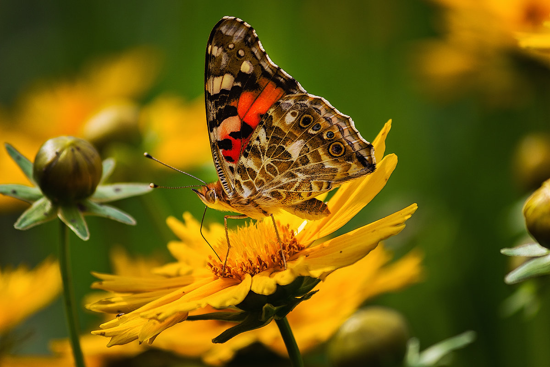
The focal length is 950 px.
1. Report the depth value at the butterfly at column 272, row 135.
13.8 cm.
